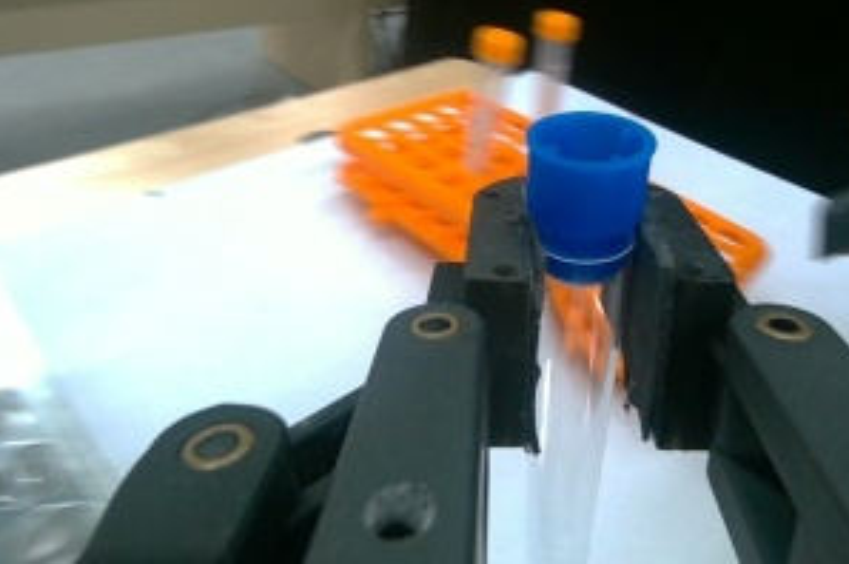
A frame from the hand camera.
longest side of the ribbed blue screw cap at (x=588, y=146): 26 mm.
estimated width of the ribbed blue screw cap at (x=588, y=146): 17 mm.
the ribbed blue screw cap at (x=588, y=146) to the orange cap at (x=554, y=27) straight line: 281 mm.
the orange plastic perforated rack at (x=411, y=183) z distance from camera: 347 mm.
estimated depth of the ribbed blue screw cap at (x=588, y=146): 98 mm.
